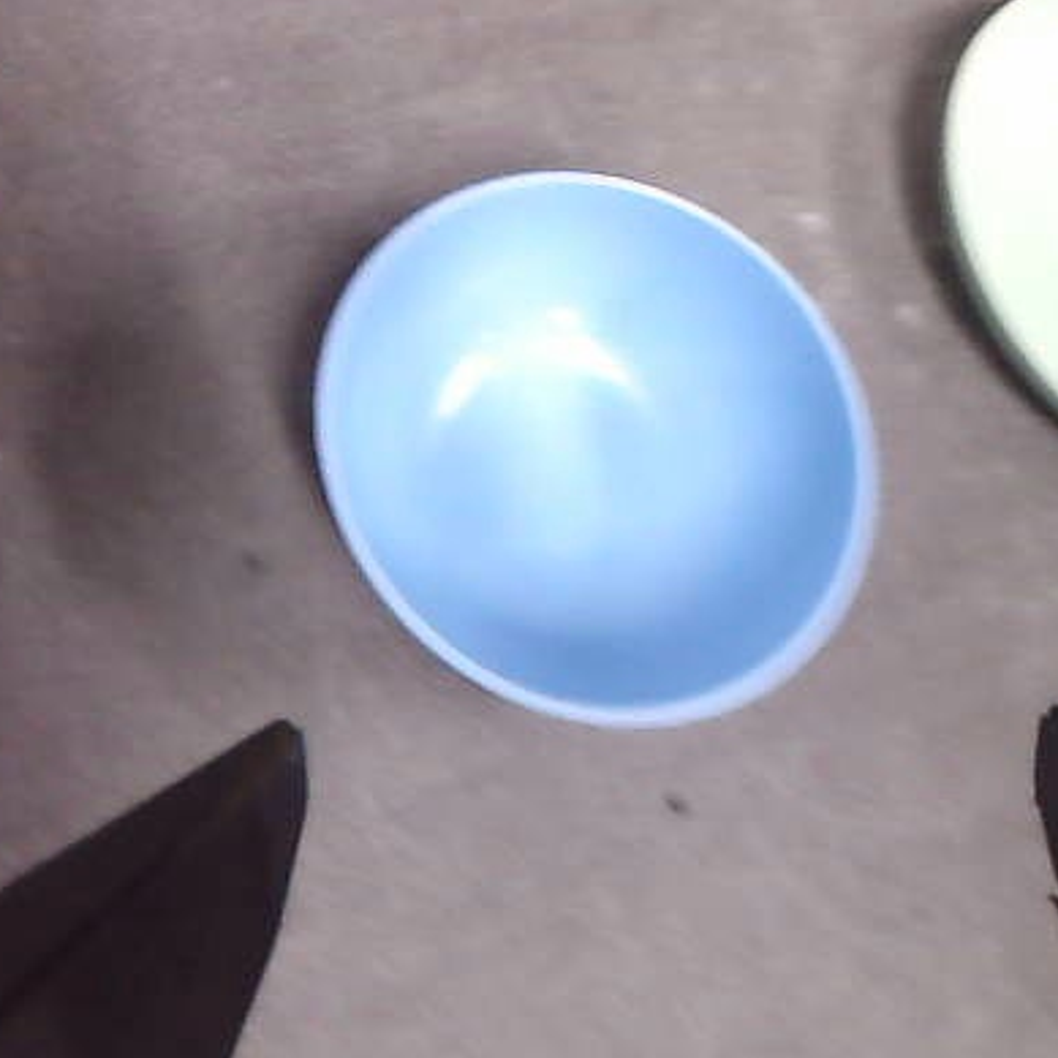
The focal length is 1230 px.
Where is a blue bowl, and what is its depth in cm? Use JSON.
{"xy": [596, 431], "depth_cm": 34.0}
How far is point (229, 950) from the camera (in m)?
0.105
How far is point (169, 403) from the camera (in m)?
0.310
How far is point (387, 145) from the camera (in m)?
0.354
